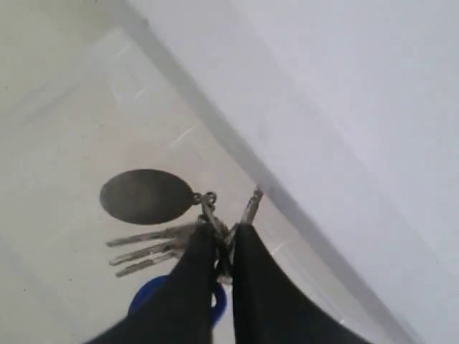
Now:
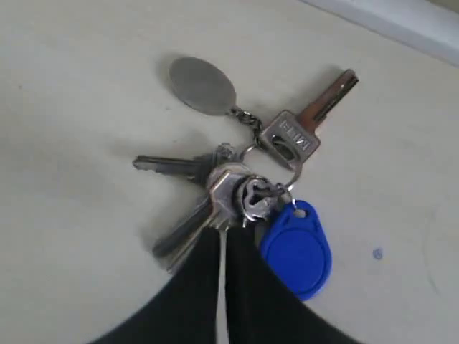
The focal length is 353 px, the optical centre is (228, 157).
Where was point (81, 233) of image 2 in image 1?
out of view
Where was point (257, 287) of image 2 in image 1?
on the gripper
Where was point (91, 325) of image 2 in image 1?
out of view
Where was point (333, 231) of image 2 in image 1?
out of view
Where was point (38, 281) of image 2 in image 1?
out of view
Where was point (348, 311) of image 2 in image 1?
out of view
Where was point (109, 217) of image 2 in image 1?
out of view
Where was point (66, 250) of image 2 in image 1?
out of view
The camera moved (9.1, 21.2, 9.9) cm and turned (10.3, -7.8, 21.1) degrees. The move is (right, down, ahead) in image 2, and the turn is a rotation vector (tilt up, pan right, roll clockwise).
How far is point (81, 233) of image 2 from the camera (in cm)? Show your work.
Same point in image 1: out of view, so can't triangulate
Estimated depth ≈ 15.6 cm
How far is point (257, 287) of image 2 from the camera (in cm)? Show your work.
Same point in image 1: it moves with the camera, so can't triangulate
Estimated depth ≈ 8.0 cm
